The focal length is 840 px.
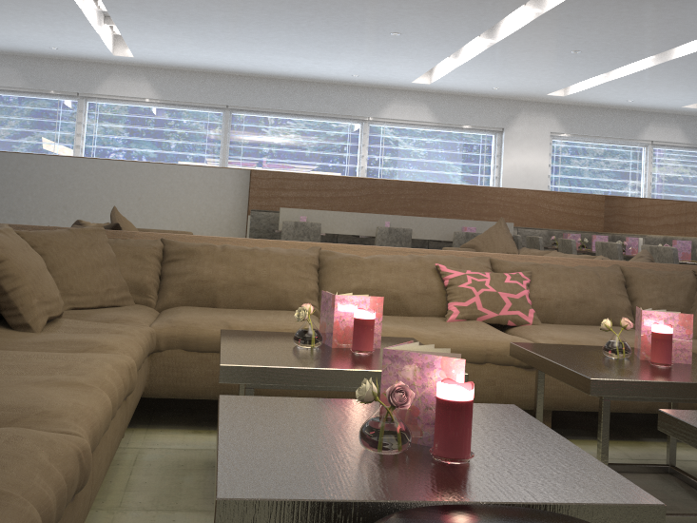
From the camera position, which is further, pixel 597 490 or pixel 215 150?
pixel 215 150

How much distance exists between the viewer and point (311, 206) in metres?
3.95

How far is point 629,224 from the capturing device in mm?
4191

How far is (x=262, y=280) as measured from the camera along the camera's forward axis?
3585 millimetres

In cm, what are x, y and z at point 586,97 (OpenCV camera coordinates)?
(293, -201, 1018)

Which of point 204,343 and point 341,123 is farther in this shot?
point 341,123

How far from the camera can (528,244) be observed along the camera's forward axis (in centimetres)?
412

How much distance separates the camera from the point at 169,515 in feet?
7.54

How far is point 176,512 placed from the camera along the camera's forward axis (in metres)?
2.33

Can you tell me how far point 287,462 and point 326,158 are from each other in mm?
9356

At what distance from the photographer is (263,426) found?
5.23 feet

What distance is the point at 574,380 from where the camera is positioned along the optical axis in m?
2.45

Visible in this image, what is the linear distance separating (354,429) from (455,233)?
2.54 meters

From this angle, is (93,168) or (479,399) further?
(93,168)

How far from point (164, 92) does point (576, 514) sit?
9497mm

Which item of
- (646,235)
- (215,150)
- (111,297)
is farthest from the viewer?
(215,150)

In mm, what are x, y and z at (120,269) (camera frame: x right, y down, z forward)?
(-931, 30, 3467)

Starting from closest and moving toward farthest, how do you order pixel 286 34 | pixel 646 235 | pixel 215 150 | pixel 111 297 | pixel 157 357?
pixel 157 357, pixel 111 297, pixel 646 235, pixel 286 34, pixel 215 150

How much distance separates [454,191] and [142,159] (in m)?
6.97

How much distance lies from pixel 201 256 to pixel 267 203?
47 centimetres

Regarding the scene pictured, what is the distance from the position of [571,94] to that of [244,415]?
917 centimetres

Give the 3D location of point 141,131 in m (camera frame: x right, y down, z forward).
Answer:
(-2.55, -1.59, 10.23)

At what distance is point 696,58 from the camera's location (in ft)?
24.9
